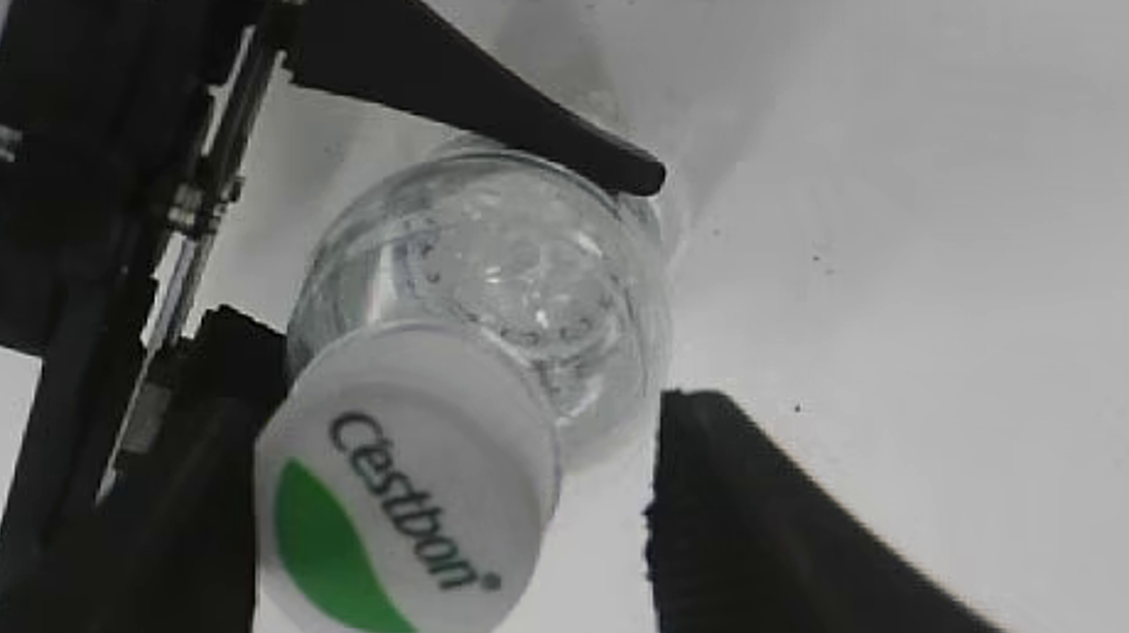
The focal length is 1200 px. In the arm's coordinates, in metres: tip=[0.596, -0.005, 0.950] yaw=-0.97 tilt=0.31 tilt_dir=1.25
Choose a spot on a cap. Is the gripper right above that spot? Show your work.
Cap: at (406, 526)
Where the gripper would land: (455, 487)
Error right in the image ≈ -0.003 m
Error up in the image ≈ -0.001 m
Image right, in the arm's axes = (cos(yaw), sin(yaw)) = (cos(-0.97), sin(-0.97)) = (0.565, -0.825)
Image up, in the arm's axes = (-sin(yaw), cos(yaw)) = (0.825, 0.565)
Move = error right * image right + error up * image up = -0.003 * (0.565, -0.825) + (-0.001) * (0.825, 0.565) = (-0.003, 0.002) m
Goal = tip + move = (0.596, -0.005) + (-0.003, 0.002) = (0.593, -0.003) m
Distance to move = sqrt((-0.003)^2 + 0.002^2) = 0.004 m
Lined up (within 0.02 m)? 0.004 < 0.02, so yes
